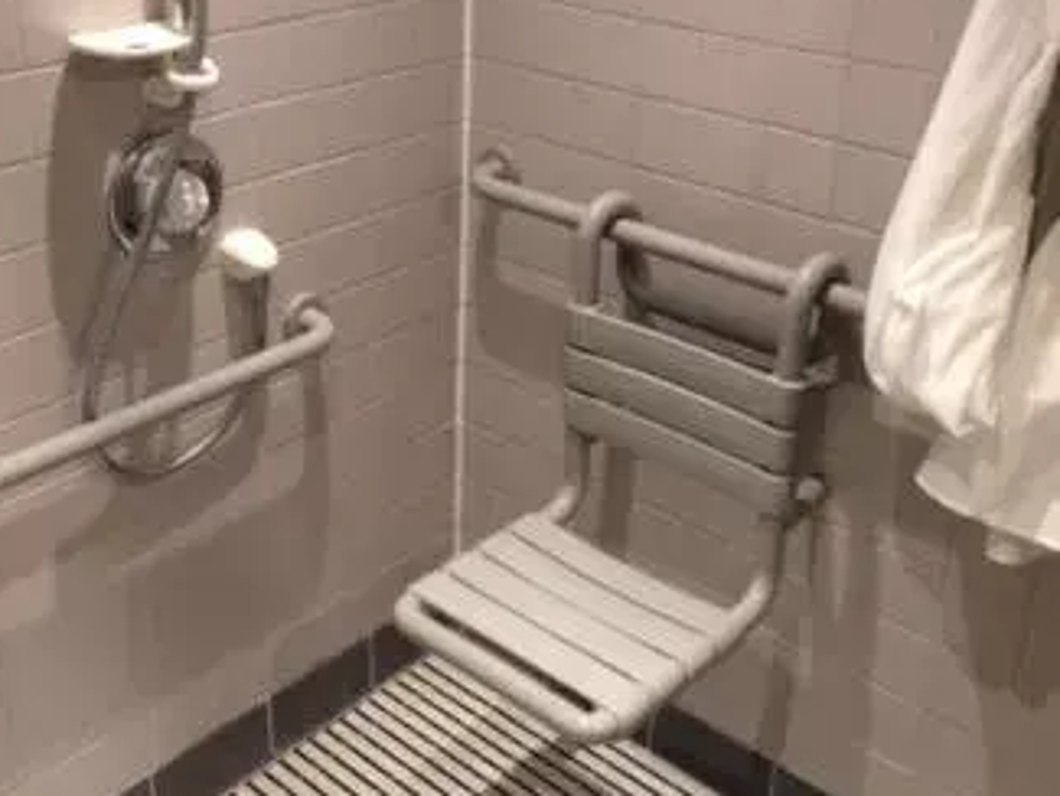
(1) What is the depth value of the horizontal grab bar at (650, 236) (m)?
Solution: 2.33 m
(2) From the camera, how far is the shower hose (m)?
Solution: 2.17 m
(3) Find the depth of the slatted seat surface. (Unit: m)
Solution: 2.27 m
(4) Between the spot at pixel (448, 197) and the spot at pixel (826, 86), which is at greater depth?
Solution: The spot at pixel (448, 197)
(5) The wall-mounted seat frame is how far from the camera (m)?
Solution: 2.36 m
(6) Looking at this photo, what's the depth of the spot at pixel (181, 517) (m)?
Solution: 2.41 m
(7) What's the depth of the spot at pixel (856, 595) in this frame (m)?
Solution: 2.35 m
